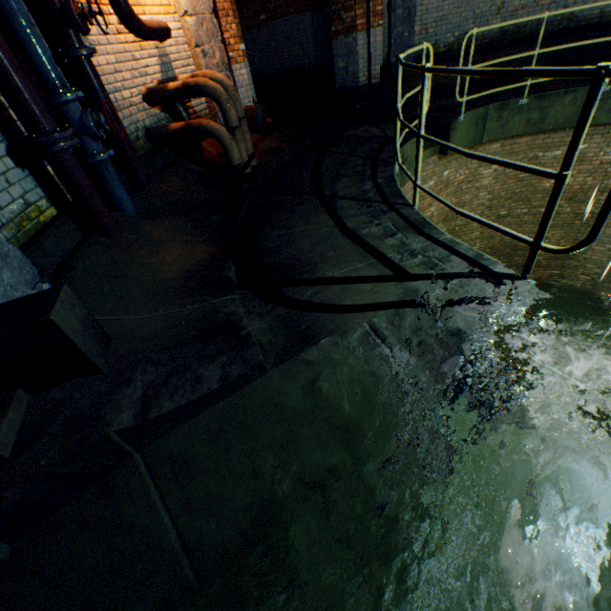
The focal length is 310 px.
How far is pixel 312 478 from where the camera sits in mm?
1516

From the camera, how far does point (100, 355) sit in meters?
1.83

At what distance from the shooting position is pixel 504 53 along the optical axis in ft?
26.6

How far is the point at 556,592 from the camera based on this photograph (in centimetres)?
119

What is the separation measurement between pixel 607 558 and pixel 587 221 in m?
9.29

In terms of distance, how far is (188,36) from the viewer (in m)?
4.91

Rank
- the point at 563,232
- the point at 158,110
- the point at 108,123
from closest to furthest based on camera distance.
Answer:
the point at 108,123
the point at 158,110
the point at 563,232

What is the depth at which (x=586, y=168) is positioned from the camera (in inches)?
276

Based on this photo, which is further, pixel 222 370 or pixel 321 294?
pixel 321 294

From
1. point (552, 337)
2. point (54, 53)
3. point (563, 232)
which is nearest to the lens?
point (54, 53)

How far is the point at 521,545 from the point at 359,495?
2.28ft

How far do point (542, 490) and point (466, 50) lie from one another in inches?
423

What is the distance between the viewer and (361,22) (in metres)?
7.41

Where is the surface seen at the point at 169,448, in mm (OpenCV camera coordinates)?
(-752, 789, 1688)

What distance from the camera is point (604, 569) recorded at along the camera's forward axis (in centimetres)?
121

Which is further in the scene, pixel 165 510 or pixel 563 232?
pixel 563 232

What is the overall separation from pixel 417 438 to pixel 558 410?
3.13 ft

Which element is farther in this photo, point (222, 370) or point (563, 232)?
point (563, 232)

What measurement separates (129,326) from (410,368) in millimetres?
1951

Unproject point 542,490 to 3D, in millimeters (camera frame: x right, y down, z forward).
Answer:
(1141, 888, 1469)

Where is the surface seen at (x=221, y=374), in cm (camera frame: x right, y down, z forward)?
(-50, 42, 184)

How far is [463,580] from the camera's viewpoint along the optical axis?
1.25 m

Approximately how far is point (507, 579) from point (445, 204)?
8.41 ft
